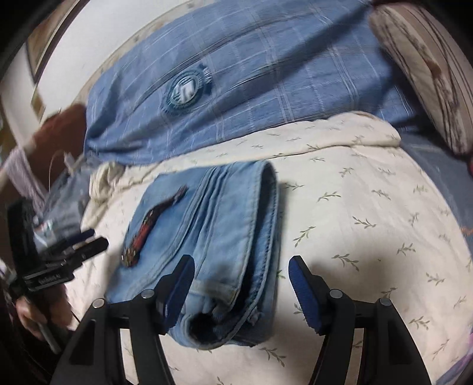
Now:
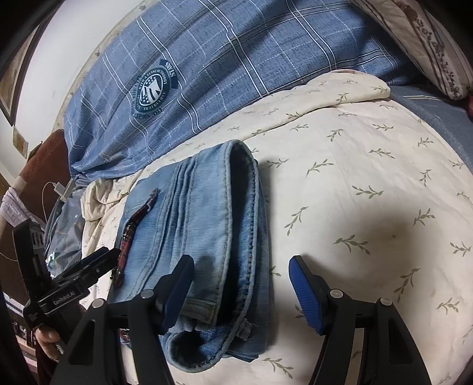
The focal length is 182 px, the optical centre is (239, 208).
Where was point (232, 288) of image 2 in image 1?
[248, 281]
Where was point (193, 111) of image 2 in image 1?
[220, 121]
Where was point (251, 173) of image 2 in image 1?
[273, 191]
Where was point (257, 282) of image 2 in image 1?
[268, 279]
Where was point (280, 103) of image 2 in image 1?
[303, 133]
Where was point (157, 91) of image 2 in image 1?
[190, 93]
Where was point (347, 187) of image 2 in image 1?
[349, 216]
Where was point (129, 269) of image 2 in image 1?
[147, 252]
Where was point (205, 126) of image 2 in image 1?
[228, 138]
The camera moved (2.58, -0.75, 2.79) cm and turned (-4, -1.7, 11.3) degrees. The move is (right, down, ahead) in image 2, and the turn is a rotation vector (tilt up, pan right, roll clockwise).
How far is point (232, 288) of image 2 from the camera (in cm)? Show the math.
In image 1: (248, 281)
Lens distortion: too large to triangulate
Depth ~ 11.5 cm
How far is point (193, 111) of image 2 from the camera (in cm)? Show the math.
In image 1: (220, 121)
Lens distortion: too large to triangulate
Depth ~ 34.5 cm
